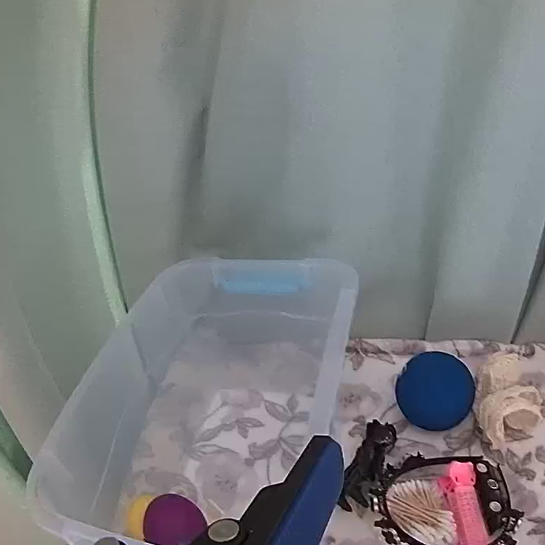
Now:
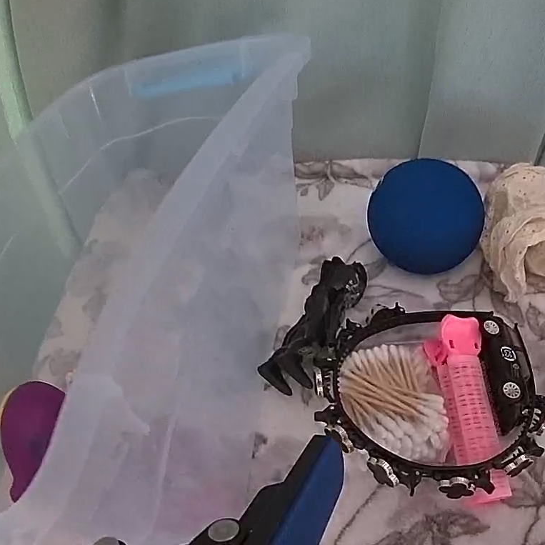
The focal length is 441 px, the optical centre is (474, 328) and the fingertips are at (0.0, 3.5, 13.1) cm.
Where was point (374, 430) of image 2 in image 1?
[410, 531]
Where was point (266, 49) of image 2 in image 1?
[324, 273]
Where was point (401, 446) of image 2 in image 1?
[427, 540]
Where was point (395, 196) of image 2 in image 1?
[414, 380]
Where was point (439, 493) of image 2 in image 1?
out of view
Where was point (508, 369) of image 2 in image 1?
[493, 493]
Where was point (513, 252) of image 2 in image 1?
[495, 419]
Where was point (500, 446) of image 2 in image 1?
[489, 540]
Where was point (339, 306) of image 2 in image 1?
[381, 454]
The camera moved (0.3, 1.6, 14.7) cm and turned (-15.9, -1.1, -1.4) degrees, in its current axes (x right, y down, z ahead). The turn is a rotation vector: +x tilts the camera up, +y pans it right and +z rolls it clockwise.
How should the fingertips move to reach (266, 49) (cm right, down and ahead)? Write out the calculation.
In image 1: (324, 273)
Lens distortion: too large to triangulate
Depth by eye ≈ 21.4 cm
Right of the camera ≈ -13.1 cm
Down from the camera ≈ -17.6 cm
From the fingertips = (right, down, depth) - fingertips = (-13.1, -17.6, 21.4) - (0.0, 3.5, 13.1) = (-13.1, -21.1, 8.3) cm
Between the fingers? no
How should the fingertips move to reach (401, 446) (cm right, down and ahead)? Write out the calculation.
In image 1: (427, 540)
Lens distortion: too large to triangulate
Depth by eye ≈ 21.3 cm
Right of the camera ≈ -3.6 cm
Down from the camera ≈ 5.9 cm
From the fingertips = (right, down, depth) - fingertips = (-3.6, 5.9, 21.3) - (0.0, 3.5, 13.1) = (-3.6, 2.4, 8.2) cm
Between the fingers? no
